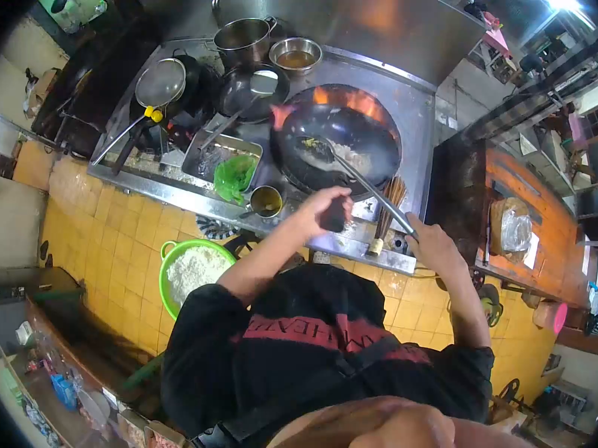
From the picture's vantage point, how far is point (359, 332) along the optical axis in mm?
279

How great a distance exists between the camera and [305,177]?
711mm

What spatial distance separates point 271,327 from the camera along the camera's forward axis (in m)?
0.279

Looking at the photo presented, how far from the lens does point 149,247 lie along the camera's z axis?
134.5 cm

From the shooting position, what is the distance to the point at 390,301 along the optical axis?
1.354 m

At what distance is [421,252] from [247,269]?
31.8 centimetres

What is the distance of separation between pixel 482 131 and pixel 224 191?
0.999m

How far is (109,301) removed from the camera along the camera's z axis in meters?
1.307

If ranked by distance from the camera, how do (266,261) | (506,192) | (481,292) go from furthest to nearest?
(481,292), (506,192), (266,261)

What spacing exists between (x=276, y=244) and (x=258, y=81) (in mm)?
681

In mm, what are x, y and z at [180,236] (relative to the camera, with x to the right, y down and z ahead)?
(-793, 80, 1402)

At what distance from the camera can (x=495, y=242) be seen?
59.4 centimetres

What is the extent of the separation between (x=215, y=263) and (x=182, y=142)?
0.455 metres

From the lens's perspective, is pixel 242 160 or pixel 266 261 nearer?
pixel 266 261

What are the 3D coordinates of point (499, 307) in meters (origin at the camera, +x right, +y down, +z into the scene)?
(1.495, 0.634, 1.151)

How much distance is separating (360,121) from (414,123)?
273mm

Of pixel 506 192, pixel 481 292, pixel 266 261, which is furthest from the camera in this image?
pixel 481 292

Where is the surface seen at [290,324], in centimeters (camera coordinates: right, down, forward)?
(-1.2, 13.1, 28.2)

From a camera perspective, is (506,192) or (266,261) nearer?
(266,261)

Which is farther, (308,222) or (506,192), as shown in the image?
(506,192)

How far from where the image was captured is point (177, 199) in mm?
712

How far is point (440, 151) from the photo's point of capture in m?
0.902

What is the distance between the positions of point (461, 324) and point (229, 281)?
436 millimetres
